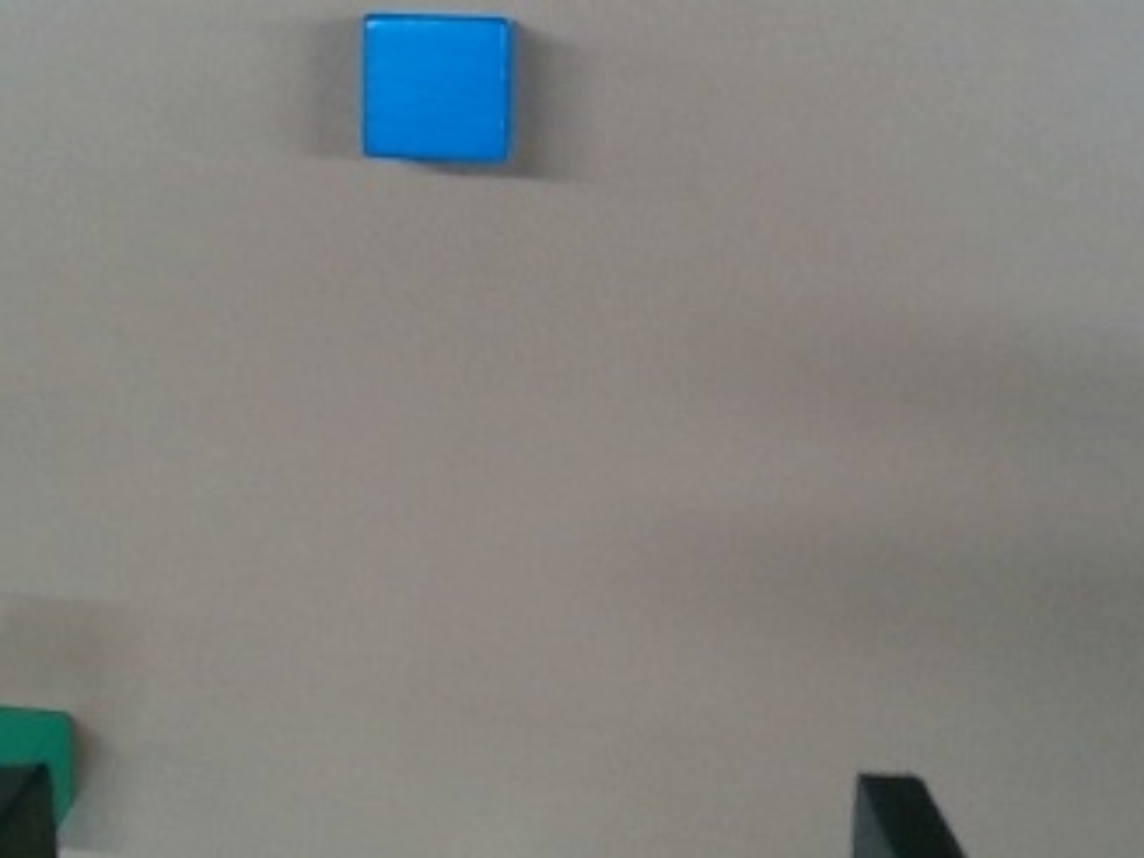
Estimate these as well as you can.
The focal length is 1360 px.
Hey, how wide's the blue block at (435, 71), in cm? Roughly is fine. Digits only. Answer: 5
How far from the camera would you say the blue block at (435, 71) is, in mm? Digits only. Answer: 464
